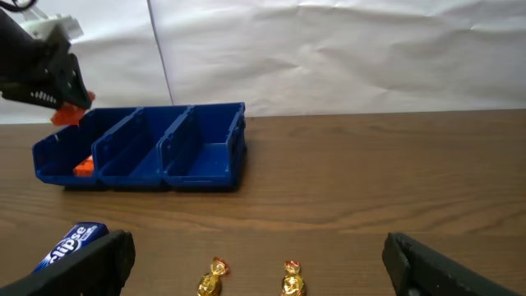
From the jaws, the tray at (205, 156) is off to the left as seen in the photo.
To get to the spot where the orange box at (67, 115) is, the tray at (205, 156) should go, by the camera's axes, 18.6 centimeters left, 6.2 centimeters up and 8.6 centimeters back.
